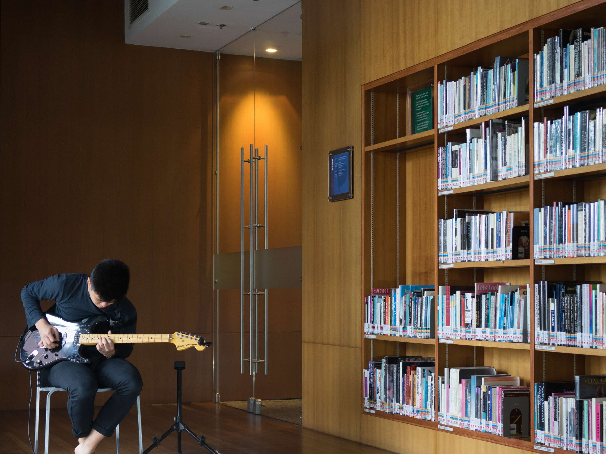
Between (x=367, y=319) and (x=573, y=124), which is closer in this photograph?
(x=573, y=124)

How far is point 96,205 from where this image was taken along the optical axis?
8.73 meters

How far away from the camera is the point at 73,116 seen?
869 cm

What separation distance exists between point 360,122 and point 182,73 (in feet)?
10.9

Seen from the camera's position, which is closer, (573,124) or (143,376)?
(573,124)

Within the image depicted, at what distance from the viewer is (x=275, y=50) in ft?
27.5

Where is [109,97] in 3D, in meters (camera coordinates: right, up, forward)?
(-1.84, 1.23, 8.85)

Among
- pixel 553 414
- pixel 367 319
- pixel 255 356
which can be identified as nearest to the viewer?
pixel 553 414

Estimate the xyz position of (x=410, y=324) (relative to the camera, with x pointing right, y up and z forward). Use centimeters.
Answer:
(68, -62, 572)

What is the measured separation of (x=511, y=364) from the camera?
17.2 feet

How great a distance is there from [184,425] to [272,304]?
2729 mm

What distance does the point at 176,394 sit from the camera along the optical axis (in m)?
9.02

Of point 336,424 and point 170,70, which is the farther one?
point 170,70

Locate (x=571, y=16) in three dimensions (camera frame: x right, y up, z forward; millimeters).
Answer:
(1331, 1045, 4491)

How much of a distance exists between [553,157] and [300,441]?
2.83 metres

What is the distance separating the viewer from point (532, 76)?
4.72 m

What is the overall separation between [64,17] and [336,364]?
439 centimetres

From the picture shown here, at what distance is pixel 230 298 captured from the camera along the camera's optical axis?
8883 mm

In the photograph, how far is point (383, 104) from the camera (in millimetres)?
6326

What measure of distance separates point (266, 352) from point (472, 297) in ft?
11.1

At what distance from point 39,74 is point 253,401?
11.8ft

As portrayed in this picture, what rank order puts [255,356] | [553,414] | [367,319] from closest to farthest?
[553,414], [367,319], [255,356]

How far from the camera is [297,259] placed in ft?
24.6
